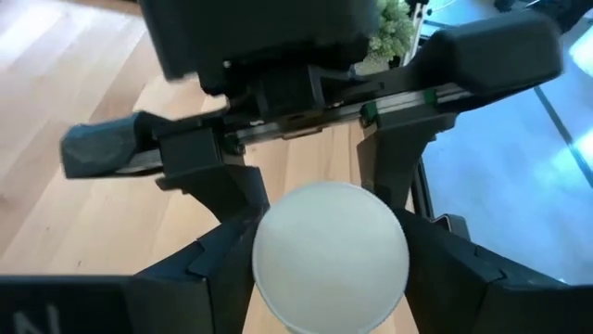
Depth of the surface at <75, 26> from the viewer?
That's 53 cm.
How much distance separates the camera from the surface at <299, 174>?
Depth: 43 cm.
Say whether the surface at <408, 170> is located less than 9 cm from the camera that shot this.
no
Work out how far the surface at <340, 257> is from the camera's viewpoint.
About 9 cm.
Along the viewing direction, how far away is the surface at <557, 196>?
I'd estimate 152 cm.
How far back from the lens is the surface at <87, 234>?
About 34 cm.
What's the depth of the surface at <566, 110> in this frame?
Estimated at 191 cm.
